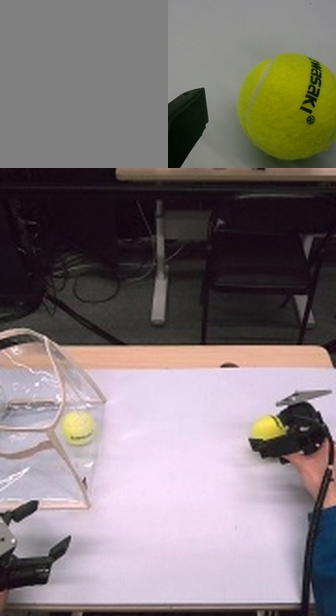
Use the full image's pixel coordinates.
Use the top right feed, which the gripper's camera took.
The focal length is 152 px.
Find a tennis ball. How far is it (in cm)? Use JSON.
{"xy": [292, 105], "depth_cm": 7.3}
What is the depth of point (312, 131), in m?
0.075
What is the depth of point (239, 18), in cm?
18.6
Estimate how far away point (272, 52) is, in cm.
16.3
